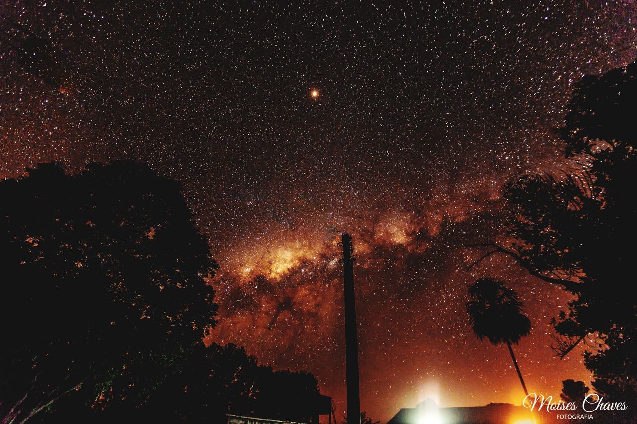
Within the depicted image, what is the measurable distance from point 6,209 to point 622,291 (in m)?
22.4

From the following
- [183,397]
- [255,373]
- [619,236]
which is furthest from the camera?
[255,373]

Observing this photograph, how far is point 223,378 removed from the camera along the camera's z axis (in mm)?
25766

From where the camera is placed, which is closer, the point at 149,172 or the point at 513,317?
the point at 149,172

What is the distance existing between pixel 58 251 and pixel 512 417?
1155 inches

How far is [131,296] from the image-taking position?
11.5 m

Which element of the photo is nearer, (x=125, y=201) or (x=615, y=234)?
(x=615, y=234)

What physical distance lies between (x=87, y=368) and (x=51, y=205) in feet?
22.4

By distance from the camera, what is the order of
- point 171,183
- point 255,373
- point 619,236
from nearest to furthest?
1. point 619,236
2. point 171,183
3. point 255,373

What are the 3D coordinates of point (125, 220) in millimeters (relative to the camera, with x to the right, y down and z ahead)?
(-9236, 404, 11945)

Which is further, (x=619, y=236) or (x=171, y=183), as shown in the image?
(x=171, y=183)

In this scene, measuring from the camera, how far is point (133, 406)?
675 inches

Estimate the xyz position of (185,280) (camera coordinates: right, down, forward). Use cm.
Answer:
(-699, 360, 1312)

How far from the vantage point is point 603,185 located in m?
9.48

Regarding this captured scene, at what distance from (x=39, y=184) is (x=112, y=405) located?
482 inches

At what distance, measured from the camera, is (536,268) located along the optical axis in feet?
36.1

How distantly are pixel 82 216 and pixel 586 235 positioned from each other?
66.2ft

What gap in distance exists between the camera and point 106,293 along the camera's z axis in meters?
10.8

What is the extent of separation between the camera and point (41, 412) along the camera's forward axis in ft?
34.7

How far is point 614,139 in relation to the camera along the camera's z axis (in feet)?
31.7

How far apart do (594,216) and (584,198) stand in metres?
0.85

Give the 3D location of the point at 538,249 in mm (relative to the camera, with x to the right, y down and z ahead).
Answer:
(9646, 1635, 10953)

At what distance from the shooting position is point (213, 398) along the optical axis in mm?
24312
